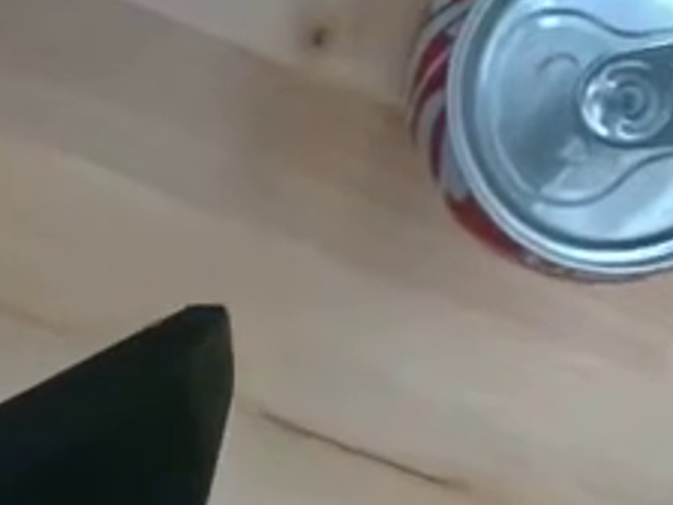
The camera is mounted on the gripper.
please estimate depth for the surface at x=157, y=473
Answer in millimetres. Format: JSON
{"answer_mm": 92}
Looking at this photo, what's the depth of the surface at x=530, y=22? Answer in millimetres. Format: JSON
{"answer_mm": 137}
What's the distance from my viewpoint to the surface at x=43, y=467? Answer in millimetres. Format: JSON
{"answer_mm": 75}
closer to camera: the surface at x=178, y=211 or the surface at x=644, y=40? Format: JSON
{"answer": "surface at x=644, y=40"}
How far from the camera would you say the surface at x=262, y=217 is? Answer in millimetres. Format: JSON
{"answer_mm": 272}
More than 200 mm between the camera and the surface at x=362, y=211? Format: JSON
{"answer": true}
